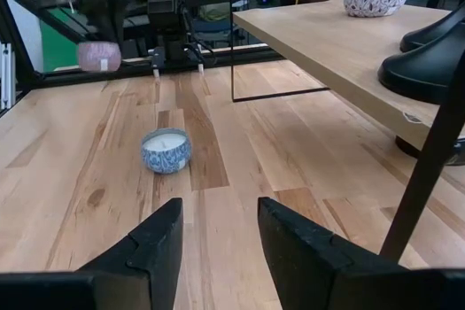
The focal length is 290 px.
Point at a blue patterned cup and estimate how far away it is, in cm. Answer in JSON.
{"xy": [166, 144], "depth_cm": 35.8}
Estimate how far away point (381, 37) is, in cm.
24.0
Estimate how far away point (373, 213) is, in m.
0.276
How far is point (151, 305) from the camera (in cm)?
6.1
